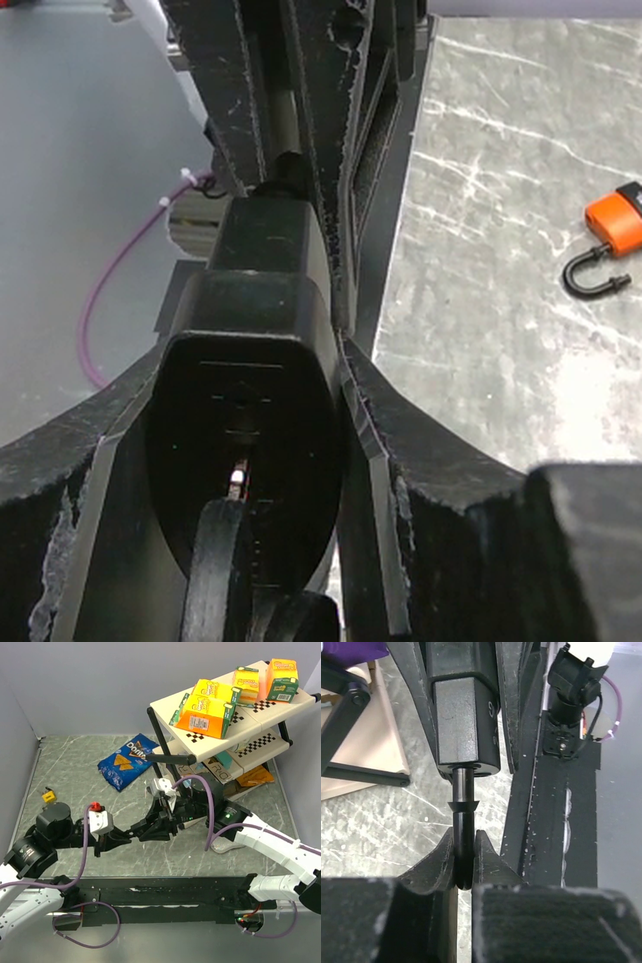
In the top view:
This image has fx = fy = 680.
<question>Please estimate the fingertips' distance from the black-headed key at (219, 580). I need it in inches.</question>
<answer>About 3.0 inches.</answer>
